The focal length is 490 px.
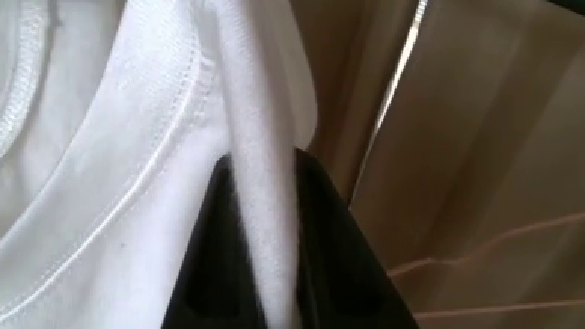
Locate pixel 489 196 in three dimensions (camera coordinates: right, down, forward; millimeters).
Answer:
(262, 45, 692)

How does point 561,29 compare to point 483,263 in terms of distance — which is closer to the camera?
point 561,29

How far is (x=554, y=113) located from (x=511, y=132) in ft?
0.175

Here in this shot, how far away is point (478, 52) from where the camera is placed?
0.598 metres

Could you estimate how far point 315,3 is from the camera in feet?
2.283

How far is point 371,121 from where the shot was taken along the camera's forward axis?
2.469 feet

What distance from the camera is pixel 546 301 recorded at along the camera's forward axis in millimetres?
720

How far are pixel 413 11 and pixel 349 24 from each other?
0.315ft

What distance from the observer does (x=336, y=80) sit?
29.52 inches

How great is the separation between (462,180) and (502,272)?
6.24 inches

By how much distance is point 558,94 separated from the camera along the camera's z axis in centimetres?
56.5

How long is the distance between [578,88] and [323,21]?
1.056ft

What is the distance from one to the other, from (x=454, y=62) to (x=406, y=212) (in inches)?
10.76

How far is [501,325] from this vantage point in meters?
0.799

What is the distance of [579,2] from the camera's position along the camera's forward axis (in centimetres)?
29.5

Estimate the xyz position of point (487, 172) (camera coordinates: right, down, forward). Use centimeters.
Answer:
(25.4, 1.2, 67.5)

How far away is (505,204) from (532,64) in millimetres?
200

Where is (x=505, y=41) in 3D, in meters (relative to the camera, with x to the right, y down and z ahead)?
(0.232, -0.135, 0.572)

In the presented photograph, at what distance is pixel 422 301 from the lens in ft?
2.948
